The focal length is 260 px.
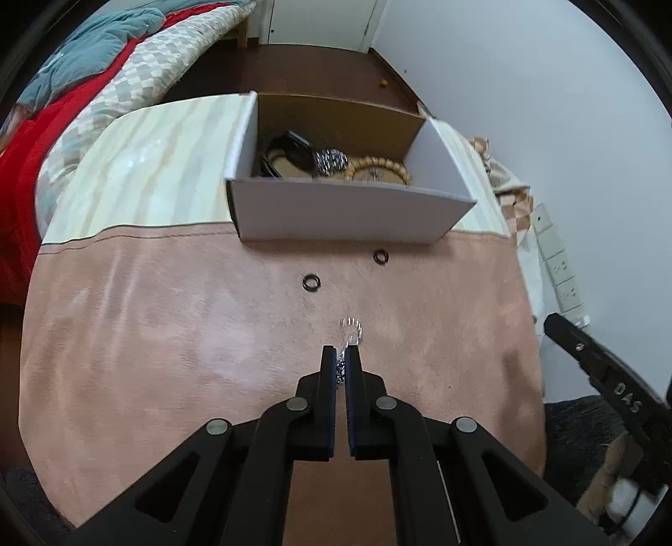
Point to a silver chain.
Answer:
(351, 332)

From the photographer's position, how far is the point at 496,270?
0.816 ft

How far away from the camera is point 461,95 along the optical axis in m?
0.844

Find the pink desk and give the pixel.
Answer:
(168, 336)

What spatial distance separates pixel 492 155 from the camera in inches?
31.06

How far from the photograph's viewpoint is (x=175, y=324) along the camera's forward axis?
0.158m

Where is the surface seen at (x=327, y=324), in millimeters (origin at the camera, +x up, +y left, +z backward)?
(-28, 8, -185)

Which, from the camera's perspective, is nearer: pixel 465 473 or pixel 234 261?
pixel 465 473

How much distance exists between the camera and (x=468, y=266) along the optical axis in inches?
9.39

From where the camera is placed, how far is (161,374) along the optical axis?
14.2 centimetres

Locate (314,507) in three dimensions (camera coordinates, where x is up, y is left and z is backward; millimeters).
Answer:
(-156, 17, -131)

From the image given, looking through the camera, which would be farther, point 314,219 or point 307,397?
point 314,219

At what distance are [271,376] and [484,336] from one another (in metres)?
0.191

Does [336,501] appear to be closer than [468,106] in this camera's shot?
Yes

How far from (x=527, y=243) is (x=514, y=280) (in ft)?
1.941

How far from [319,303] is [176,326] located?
0.357 ft

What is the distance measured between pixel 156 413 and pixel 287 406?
5.37 inches

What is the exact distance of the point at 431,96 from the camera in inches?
41.22

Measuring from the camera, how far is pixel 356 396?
8.0cm
